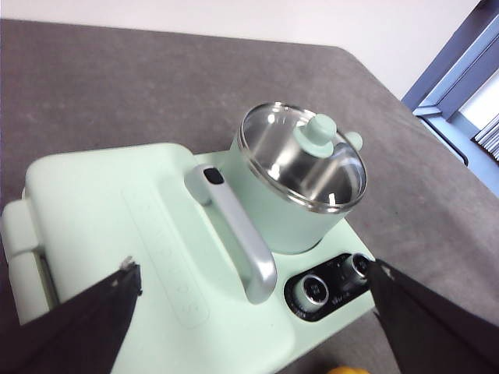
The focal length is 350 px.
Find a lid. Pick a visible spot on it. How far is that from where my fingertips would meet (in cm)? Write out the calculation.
Where the fingertips would meet: pixel (258, 272), depth ≈ 12.3 cm
Lid: pixel (293, 148), depth ≈ 38.2 cm
Forward = object depth − fingertip depth = 38.2 − 12.3 = 25.9 cm
Right of the fingertips ≈ 4.0 cm
Down from the fingertips ≈ -7.2 cm
Total distance = √(forward² + right² + down²) = √(25.9² + 4.0² + (-7.2)²) = 27.2 cm
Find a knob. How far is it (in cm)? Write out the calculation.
Location: (310, 292)
Edges: (297, 304), (324, 282)
Apparent size = √((324 − 297)² + (304 − 282)²) = 35 px
Actual size ≈ 3.8 cm
Distance from the camera = focal length × actual size / apparent size = 350 × 3.8 / 35 = 38.0 cm
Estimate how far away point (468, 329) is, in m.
0.077
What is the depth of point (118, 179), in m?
0.339
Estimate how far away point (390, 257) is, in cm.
55.9
